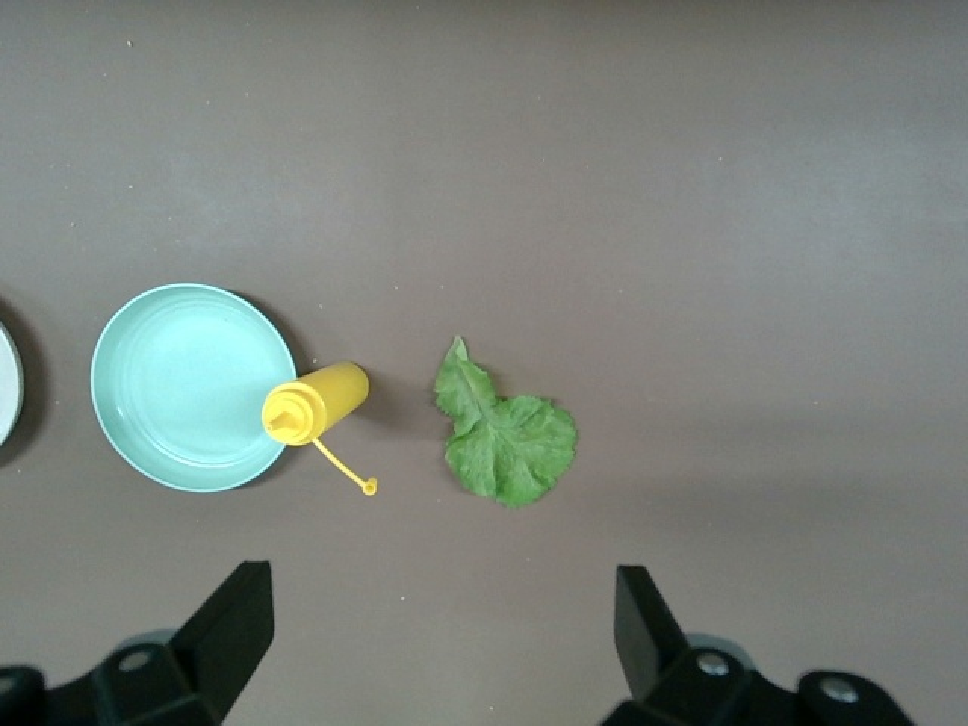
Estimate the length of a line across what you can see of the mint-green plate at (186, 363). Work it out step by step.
Physical size ≈ 19.6 cm
Opposite edges: (175, 487), (205, 287)
Size in the image = √((205 - 175)² + (487 - 287)²) = 202 px
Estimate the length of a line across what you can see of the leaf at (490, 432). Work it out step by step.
Physical size ≈ 14.0 cm
Opposite edges: (437, 395), (557, 478)
Size in the image = √((557 - 437)² + (478 - 395)²) = 146 px
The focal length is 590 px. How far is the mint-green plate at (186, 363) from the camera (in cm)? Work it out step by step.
Distance = focal length × physical size / size in the image = 590 × 19.6 / 202 = 57.2 cm
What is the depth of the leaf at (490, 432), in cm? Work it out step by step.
Distance = focal length × physical size / size in the image = 590 × 14.0 / 146 = 56.6 cm
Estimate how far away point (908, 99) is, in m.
0.511
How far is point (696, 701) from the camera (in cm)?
9.5
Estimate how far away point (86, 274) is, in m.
0.560
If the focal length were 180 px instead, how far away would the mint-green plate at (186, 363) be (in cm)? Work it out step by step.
Distance = focal length × physical size / size in the image = 180 × 19.6 / 202 = 17.5 cm
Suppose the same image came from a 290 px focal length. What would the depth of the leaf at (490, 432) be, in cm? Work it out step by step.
Distance = focal length × physical size / size in the image = 290 × 14.0 / 146 = 27.8 cm
